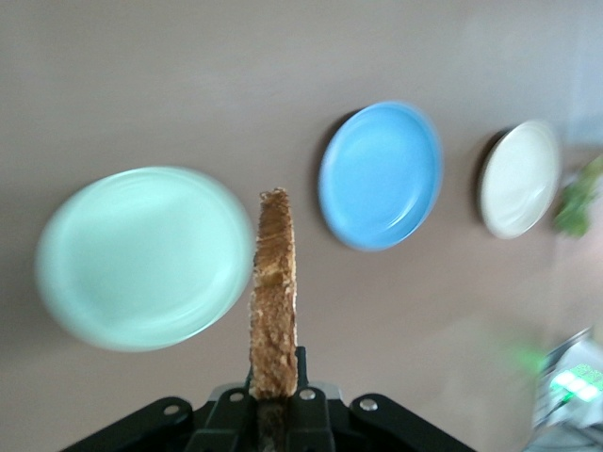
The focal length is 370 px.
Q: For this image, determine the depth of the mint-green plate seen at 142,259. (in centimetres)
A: 40 centimetres, roughly.
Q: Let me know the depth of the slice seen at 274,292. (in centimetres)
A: Estimated at 13 centimetres.
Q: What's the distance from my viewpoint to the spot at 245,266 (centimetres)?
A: Its depth is about 45 centimetres.
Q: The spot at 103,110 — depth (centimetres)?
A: It's 36 centimetres away.
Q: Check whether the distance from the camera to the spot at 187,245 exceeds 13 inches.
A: yes
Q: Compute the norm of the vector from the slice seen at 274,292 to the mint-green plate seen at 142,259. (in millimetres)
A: I'd say 320 millimetres.
